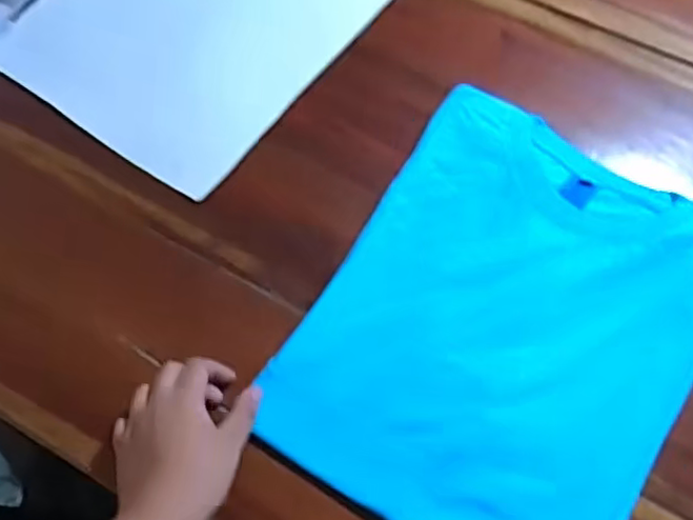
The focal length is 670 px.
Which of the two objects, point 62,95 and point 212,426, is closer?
point 212,426

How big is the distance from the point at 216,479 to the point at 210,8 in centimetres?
47.8

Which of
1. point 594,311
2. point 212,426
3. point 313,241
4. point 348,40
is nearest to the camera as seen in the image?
point 212,426

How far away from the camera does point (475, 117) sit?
23.49 inches

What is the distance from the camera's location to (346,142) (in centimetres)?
62.4

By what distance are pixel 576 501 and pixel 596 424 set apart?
58 mm

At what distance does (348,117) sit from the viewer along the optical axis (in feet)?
2.072

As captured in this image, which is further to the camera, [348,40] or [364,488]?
[348,40]

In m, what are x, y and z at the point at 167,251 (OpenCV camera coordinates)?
(-0.151, -0.007, 0.569)

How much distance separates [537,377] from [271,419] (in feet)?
0.661

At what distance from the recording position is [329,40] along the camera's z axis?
66.2cm

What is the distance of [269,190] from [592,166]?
11.05 inches

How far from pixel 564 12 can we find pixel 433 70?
137 mm

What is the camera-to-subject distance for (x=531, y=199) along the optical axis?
22.22 inches

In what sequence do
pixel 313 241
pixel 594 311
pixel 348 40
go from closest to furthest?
pixel 594 311 → pixel 313 241 → pixel 348 40

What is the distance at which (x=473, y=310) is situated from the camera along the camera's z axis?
20.68 inches

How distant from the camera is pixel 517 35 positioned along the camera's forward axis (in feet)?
2.144

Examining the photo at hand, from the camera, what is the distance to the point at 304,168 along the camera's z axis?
0.615 meters

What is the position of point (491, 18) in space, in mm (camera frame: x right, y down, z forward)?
(139, -231, 666)

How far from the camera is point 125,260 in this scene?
558mm

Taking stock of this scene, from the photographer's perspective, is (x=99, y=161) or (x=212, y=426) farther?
(x=99, y=161)

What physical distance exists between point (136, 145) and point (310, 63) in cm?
18.1

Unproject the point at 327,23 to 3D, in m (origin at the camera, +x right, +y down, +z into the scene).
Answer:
(-0.019, -0.229, 0.670)
